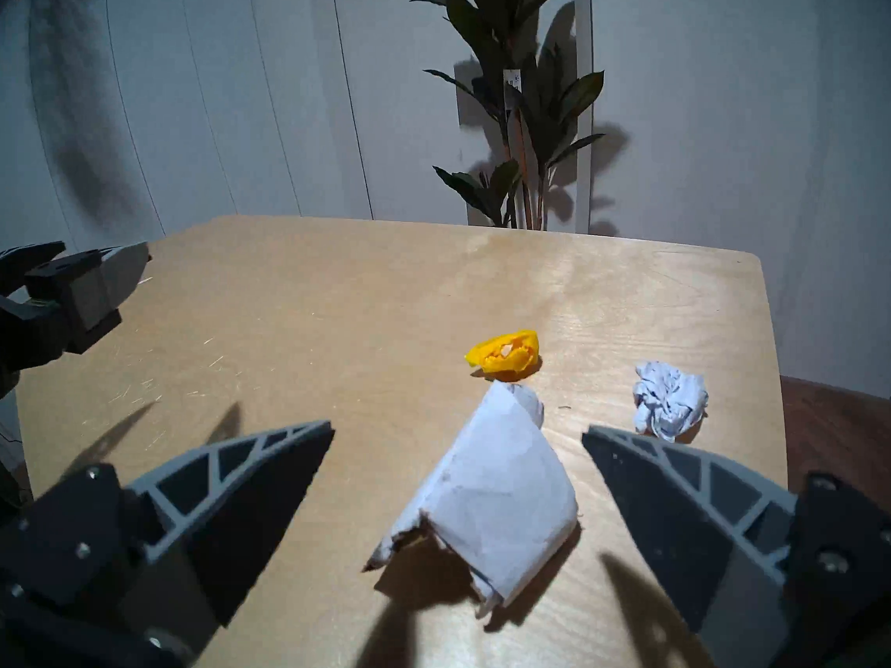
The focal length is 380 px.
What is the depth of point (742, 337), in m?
0.27
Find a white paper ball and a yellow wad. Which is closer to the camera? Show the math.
White paper ball: at (669, 401), depth ≈ 19.8 cm
Yellow wad: at (504, 357), depth ≈ 25.5 cm
Comparison: 19.8 < 25.5
Answer: white paper ball
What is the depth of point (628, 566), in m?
0.15
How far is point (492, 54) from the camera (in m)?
1.09
